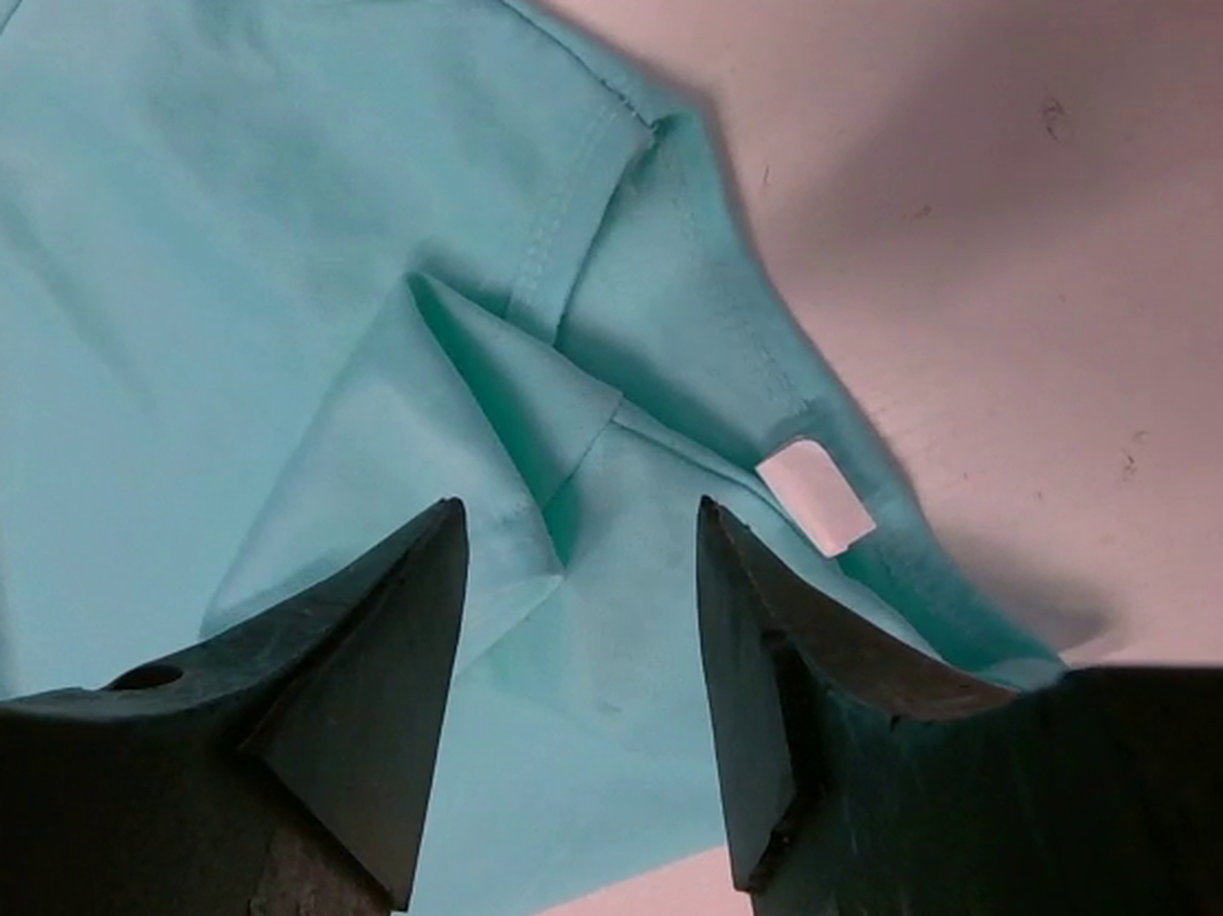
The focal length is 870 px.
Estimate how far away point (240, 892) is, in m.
0.07
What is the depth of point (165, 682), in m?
0.07
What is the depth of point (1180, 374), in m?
0.17
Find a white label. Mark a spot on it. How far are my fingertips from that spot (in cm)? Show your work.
Where the fingertips would meet: at (577, 527), depth: about 14.9 cm
White label: at (813, 497), depth: about 19.2 cm
Ahead = object depth - fingertip depth = 19.2 - 14.9 = 4.3 cm
Right of the fingertips: about 5.1 cm
Down from the fingertips: about -0.1 cm
Total distance = sqrt(ahead^2 + right^2 + down^2) = sqrt(4.3^2 + 5.1^2 + (-0.1)^2) = 6.7 cm
